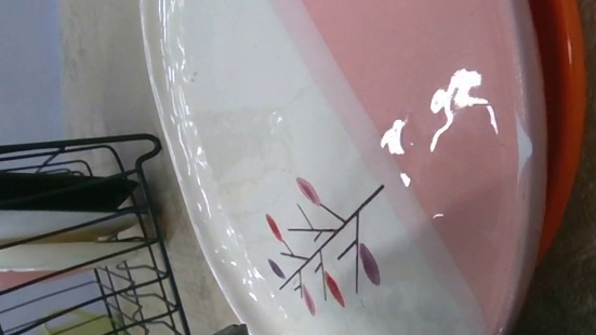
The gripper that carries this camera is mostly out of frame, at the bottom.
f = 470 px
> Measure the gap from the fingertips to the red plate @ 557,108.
3.5in
